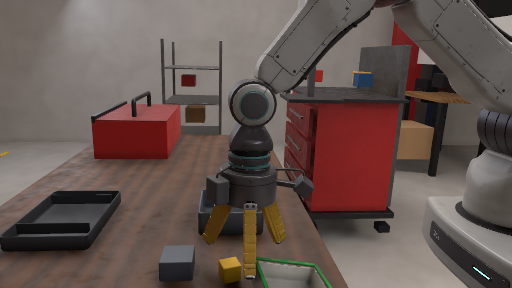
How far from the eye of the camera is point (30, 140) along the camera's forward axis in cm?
473.6

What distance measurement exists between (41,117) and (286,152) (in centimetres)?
357.0

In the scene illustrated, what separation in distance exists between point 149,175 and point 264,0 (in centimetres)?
408.1

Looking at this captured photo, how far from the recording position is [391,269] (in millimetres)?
2093

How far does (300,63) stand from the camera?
0.48 meters

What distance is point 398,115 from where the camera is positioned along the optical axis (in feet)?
7.52

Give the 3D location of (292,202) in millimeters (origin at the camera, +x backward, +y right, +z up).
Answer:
(-873, 90, -145)

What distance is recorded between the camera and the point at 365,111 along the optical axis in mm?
2201

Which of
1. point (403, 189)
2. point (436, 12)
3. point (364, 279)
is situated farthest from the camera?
point (403, 189)

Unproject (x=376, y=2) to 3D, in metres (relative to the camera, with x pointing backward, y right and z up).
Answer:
(-0.498, 0.170, 0.200)

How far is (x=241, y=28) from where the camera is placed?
4.64 meters

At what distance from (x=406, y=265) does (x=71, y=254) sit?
203.3 cm

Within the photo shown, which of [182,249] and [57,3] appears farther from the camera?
[57,3]

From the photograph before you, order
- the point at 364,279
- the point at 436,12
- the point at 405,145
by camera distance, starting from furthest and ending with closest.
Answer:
the point at 405,145 > the point at 364,279 > the point at 436,12

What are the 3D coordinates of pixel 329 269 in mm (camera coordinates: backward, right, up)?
(-599, 125, -213)

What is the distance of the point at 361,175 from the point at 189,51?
3163 millimetres

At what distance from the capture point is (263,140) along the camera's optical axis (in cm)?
49.8

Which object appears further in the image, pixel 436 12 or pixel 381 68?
pixel 381 68

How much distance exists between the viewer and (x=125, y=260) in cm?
60.6

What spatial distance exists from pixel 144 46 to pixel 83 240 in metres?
4.37

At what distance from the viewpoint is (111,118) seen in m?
1.17

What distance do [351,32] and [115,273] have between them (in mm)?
4807

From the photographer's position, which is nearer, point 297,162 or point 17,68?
point 297,162
